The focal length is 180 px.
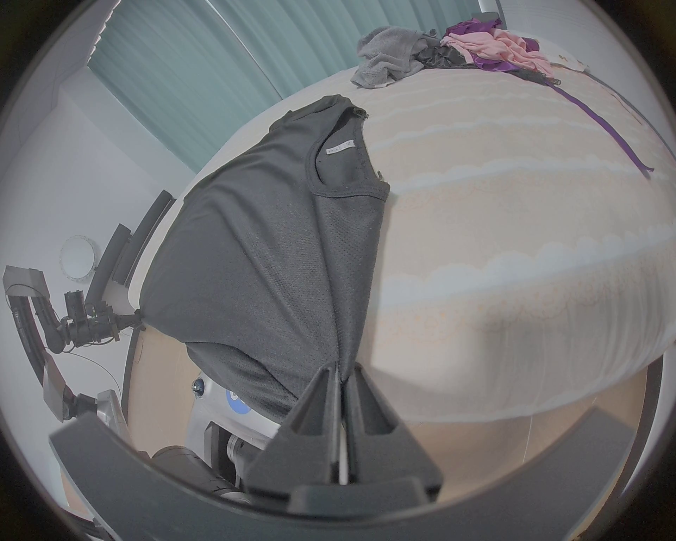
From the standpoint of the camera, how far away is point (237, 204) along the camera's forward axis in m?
0.211

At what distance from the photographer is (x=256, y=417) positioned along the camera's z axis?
0.780ft

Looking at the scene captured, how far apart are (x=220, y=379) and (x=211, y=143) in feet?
8.132

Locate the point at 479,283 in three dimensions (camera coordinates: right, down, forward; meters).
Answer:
(0.067, 0.006, 0.073)

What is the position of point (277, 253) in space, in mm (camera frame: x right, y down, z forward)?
(-48, -13, 141)

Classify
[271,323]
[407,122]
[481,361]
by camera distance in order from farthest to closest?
[407,122]
[271,323]
[481,361]

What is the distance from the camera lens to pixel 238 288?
0.493 ft

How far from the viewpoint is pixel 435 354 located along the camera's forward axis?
72 mm

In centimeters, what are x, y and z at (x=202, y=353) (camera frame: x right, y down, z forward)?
(-12.6, 7.8, 13.6)

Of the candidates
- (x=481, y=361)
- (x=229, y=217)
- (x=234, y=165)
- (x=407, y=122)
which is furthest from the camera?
(x=234, y=165)

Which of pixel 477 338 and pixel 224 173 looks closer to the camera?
pixel 477 338

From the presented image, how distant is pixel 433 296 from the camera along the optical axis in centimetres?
8.1

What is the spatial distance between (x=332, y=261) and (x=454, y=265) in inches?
2.67

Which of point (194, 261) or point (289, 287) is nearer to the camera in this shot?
point (289, 287)

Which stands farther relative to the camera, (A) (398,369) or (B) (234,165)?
(B) (234,165)

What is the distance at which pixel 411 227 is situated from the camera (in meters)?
0.102

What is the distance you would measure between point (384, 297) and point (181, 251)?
0.351m

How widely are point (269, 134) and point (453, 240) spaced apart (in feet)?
1.318

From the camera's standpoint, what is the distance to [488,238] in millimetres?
79

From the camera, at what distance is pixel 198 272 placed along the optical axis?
0.197m

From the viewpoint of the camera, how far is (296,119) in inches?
11.61

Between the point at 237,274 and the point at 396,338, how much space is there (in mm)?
147

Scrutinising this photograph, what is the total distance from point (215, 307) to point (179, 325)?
0.244 feet
